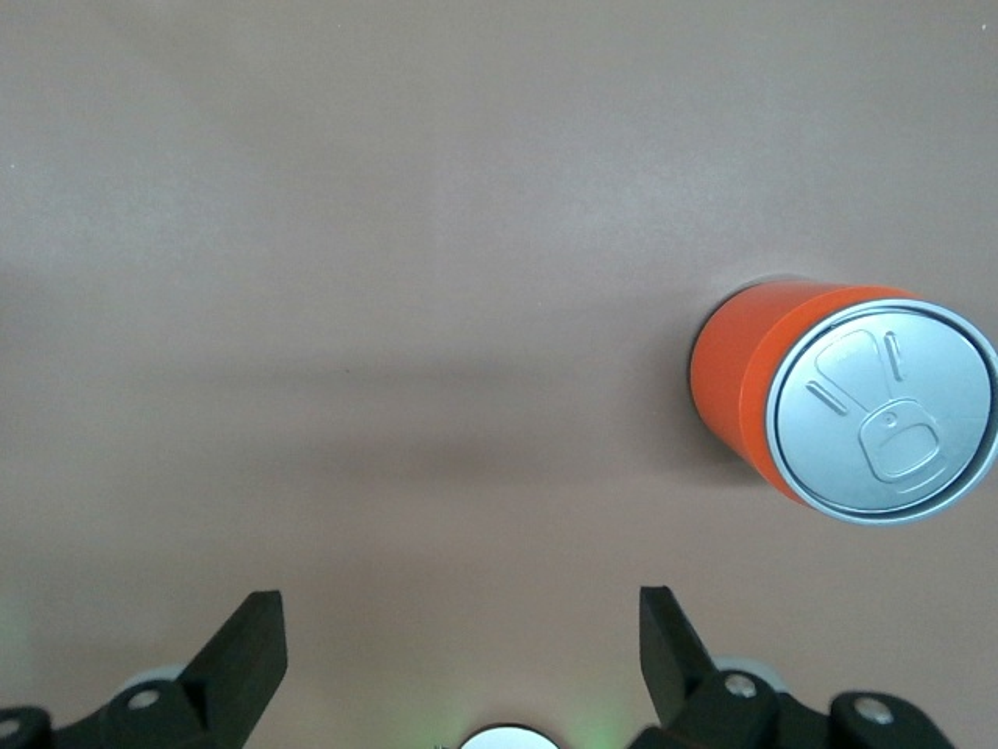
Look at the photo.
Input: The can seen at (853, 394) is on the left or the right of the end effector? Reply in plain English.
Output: To grasp the can seen at (853, 394), the jaws have to slide right.
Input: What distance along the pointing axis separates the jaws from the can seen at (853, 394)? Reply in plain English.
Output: For the fingertips to be even with the can seen at (853, 394), the arm must advance 25.8 cm.
